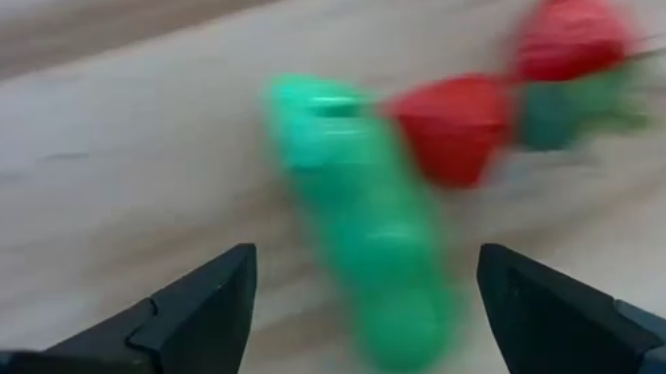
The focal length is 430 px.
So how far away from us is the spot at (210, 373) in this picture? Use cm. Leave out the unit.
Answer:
7.6
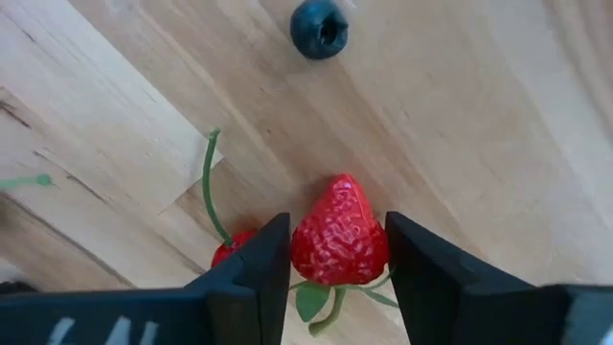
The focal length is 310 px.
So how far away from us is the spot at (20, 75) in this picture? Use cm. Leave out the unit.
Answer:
10.5
